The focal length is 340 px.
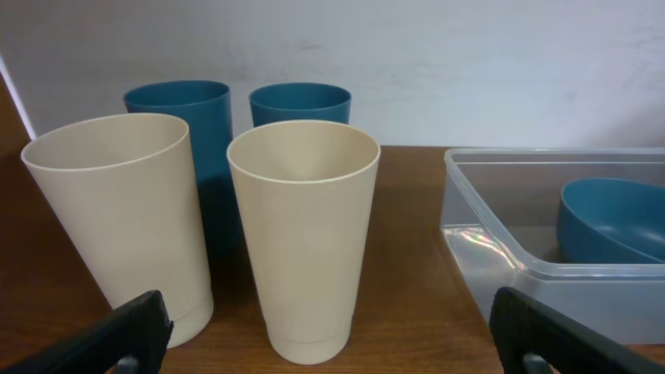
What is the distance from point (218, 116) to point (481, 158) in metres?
0.27

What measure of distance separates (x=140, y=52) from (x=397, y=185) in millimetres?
474

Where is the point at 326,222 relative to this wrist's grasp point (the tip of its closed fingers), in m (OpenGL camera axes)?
(-0.003, 0.015, -0.086)

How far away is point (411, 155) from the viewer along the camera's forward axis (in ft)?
1.97

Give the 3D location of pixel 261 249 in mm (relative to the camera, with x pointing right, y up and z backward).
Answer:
(-43, -37, -201)

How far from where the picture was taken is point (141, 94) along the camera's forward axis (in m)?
0.31

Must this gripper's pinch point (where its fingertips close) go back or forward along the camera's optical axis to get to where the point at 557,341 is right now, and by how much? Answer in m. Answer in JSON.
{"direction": "back", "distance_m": 0.026}

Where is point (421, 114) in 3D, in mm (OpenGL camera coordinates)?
(159, 132, -610)

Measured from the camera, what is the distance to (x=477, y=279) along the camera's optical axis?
312 millimetres

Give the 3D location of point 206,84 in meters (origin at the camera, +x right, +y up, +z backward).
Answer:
(-0.127, 0.103, -0.336)

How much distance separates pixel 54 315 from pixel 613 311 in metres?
0.46

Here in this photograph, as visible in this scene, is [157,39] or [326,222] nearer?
[326,222]

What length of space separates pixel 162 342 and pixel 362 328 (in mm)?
223

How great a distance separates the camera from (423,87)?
0.58m

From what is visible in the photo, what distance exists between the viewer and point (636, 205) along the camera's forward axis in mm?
374

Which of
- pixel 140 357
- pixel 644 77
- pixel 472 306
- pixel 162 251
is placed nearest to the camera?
pixel 140 357

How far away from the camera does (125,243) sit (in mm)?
206

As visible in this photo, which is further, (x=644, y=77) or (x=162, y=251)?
(x=644, y=77)

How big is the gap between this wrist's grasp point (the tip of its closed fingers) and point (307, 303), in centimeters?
13.1

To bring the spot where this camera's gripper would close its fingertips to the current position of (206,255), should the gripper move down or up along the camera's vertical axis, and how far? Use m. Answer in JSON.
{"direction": "down", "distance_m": 0.021}

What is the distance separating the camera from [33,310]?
0.987 feet

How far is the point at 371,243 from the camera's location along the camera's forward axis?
0.39 metres

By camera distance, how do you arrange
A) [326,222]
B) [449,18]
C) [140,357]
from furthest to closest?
[449,18] > [326,222] > [140,357]

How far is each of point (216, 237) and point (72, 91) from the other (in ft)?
1.54

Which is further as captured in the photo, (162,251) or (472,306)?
(472,306)

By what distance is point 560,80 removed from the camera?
57.7cm

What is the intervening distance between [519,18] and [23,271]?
730 mm
